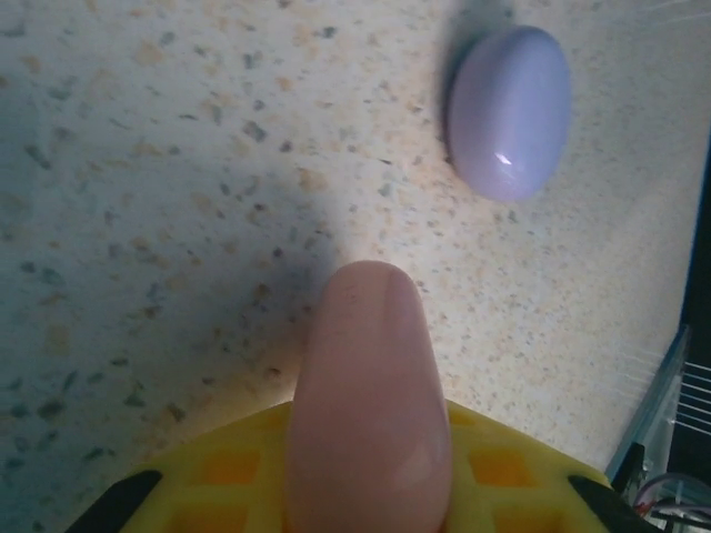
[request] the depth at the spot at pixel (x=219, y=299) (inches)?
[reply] It's 3.4in away.
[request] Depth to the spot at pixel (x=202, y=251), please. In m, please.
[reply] 0.081m or so.
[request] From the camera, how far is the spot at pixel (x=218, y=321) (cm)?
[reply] 8.6cm from the camera.
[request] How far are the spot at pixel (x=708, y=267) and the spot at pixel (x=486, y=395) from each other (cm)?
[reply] Somewhere around 50.9cm.
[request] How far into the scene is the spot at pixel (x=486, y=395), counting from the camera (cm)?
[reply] Close to 17.7cm.
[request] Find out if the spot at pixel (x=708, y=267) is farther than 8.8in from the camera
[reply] Yes
